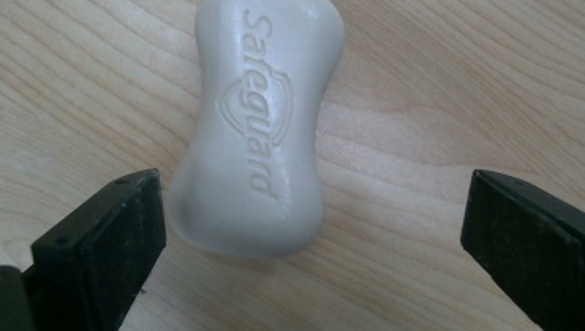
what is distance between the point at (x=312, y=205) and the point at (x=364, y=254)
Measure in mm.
Somewhere around 40 millimeters.
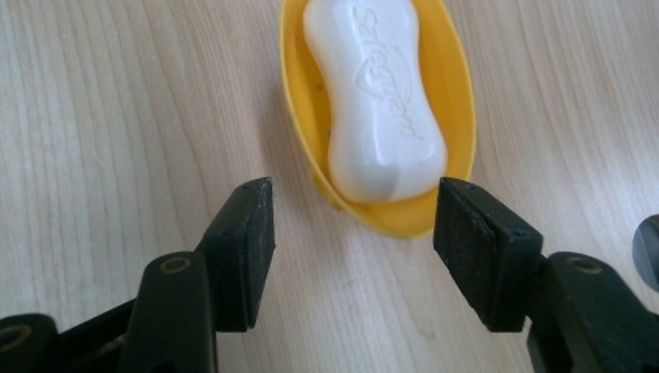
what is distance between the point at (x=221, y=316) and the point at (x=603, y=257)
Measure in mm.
Somewhere around 225 millimeters.
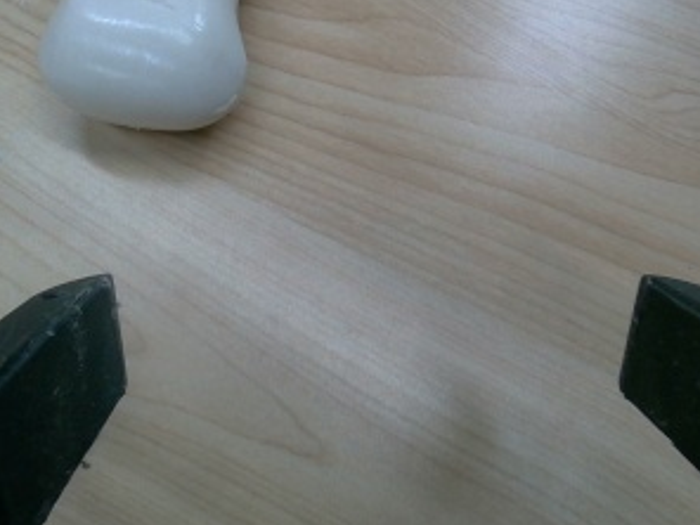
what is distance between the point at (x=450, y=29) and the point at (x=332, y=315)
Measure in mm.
Somewhere around 109 millimeters.
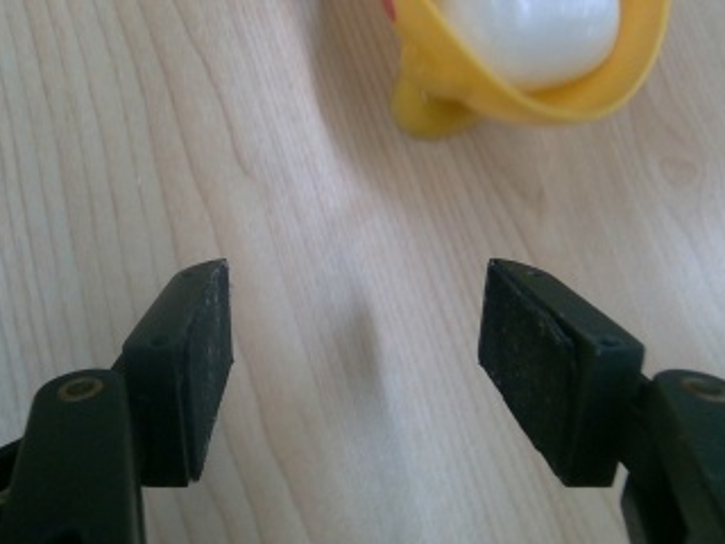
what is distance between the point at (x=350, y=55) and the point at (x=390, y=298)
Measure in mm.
Somewhere around 86 millimeters.
